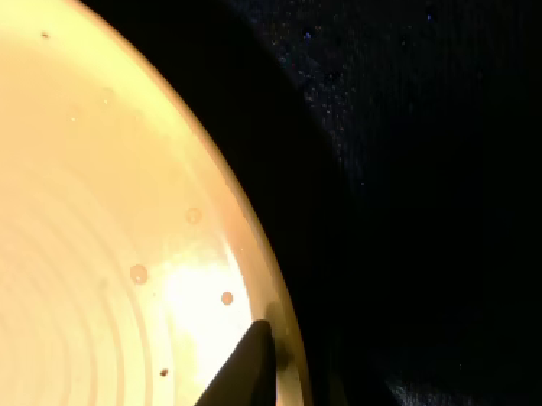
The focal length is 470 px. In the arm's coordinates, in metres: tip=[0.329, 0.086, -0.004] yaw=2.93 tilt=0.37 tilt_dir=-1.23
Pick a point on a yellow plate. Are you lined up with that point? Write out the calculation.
Yellow plate: at (29, 159)
Going straight down, the gripper lands at: (300, 341)
Offset right in the image: about -0.068 m
Offset up in the image: about 0.040 m
Image right, in the arm's axes = (cos(yaw), sin(yaw)) = (cos(2.93), sin(2.93)) = (-0.978, 0.210)
Image up, in the arm's axes = (-sin(yaw), cos(yaw)) = (-0.210, -0.978)
Move = offset right * image right + offset up * image up = -0.068 * (-0.978, 0.210) + 0.040 * (-0.210, -0.978) = (0.058, -0.053) m
Target = tip + move = (0.329, 0.086) + (0.058, -0.053) = (0.387, 0.033) m
Distance to move = sqrt(0.058^2 + (-0.053)^2) = 0.079 m
Lined up (within 0.02 m)? 0.079 >= 0.02, so no
